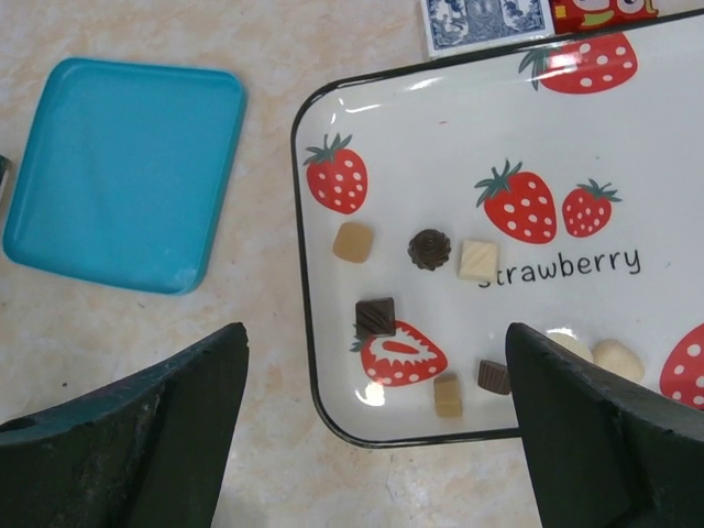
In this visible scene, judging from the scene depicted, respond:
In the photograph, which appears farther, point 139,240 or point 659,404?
point 139,240

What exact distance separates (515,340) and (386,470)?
0.738ft

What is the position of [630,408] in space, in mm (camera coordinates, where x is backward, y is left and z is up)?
(-79, -49, -25)

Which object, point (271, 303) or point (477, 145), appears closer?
point (477, 145)

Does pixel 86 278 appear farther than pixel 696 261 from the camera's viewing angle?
Yes

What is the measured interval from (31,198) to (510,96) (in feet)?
1.335

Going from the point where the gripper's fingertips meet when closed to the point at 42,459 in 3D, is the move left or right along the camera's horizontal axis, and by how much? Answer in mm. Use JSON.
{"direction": "left", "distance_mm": 47}

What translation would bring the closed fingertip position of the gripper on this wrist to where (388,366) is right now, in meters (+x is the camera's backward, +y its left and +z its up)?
(-0.183, -0.018, -0.050)

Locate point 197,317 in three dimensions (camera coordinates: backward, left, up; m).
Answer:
(-0.377, 0.119, -0.041)

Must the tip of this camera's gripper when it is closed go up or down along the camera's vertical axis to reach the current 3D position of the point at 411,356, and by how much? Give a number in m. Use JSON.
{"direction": "down", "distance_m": 0.043}

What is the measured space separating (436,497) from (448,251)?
168mm

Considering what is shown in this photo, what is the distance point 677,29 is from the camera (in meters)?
0.310

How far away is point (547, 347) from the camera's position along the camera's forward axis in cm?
11.5

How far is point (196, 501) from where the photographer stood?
0.110m

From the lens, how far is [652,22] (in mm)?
312

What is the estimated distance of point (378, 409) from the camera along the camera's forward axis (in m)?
0.329

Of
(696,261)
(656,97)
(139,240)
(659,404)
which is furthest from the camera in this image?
(139,240)

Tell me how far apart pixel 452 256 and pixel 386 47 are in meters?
0.176

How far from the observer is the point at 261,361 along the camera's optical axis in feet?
1.180

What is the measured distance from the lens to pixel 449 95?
350 millimetres

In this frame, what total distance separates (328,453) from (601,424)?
0.931 feet

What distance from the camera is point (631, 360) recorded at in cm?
28.3

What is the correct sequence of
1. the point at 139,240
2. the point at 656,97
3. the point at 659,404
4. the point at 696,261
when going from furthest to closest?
the point at 139,240 → the point at 656,97 → the point at 696,261 → the point at 659,404

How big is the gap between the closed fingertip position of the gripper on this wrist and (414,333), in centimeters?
18.8

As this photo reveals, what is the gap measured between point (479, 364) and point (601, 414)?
0.802 feet

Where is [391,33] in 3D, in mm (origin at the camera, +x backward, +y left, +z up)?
(-376, -31, 183)

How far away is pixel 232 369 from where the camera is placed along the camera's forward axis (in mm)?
134
